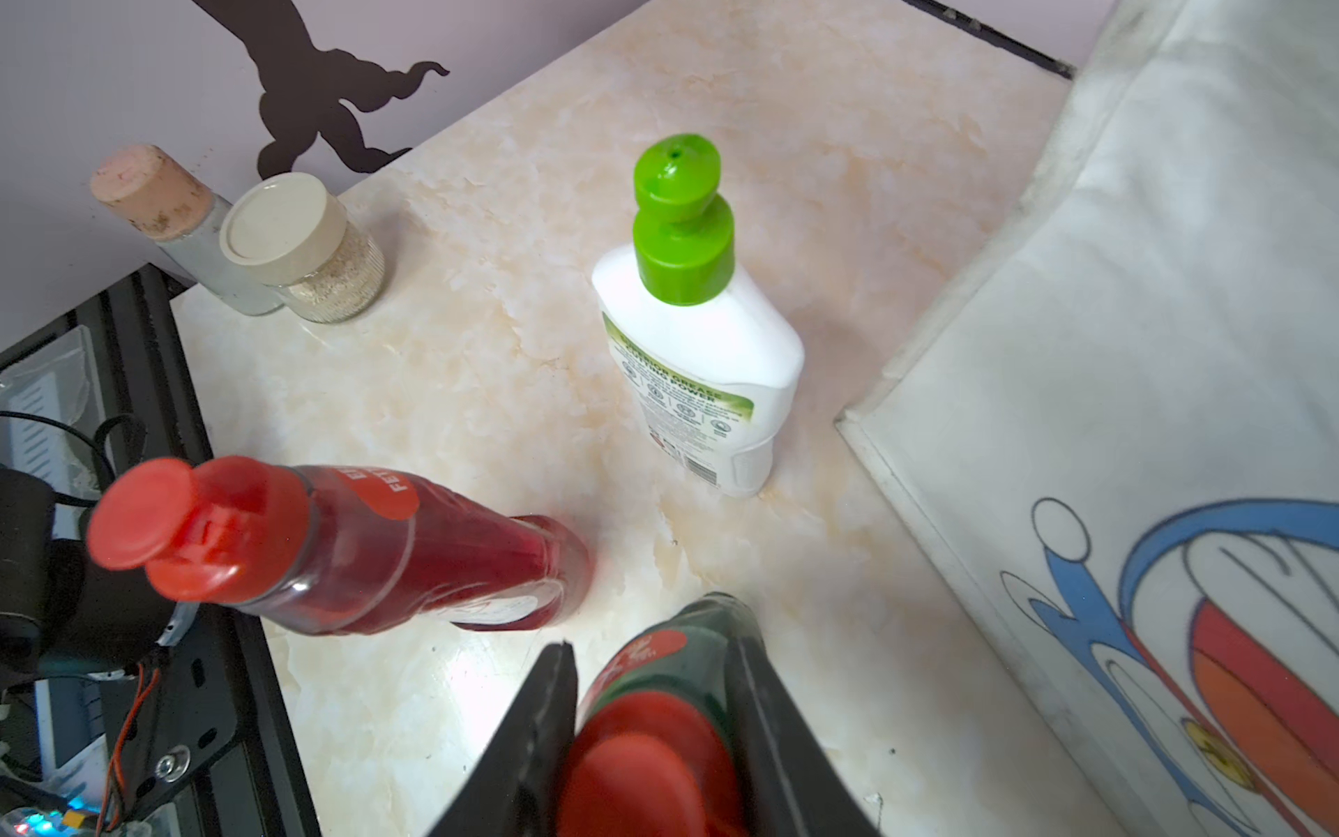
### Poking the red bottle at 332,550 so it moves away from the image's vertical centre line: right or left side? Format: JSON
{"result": "right"}

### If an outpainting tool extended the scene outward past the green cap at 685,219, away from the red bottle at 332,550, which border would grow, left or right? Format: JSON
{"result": "right"}

